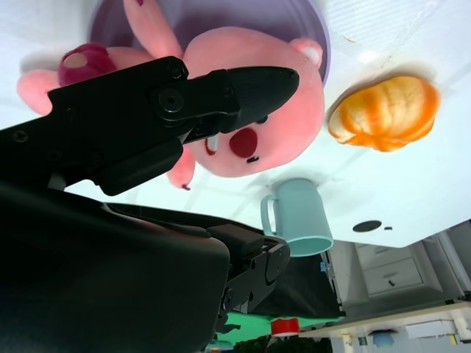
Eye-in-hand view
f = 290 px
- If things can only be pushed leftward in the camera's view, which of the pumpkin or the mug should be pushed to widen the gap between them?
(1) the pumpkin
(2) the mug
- (2) the mug
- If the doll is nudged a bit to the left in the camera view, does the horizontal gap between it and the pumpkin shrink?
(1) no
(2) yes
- (1) no
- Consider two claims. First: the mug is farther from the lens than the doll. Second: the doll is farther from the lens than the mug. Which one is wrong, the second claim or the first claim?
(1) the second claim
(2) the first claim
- (1) the second claim
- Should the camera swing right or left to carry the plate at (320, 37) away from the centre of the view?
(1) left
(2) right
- (1) left
